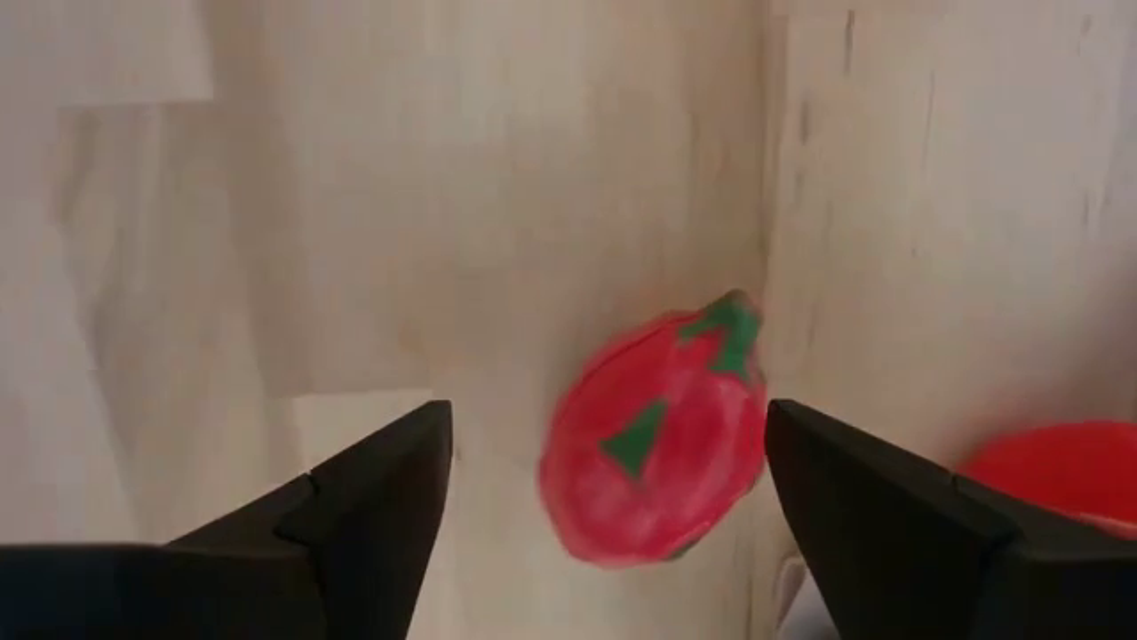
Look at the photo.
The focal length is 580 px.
true width of the red fruit near [652, 459]: 0.06 metres
depth to the red fruit near [652, 459]: 0.13 metres
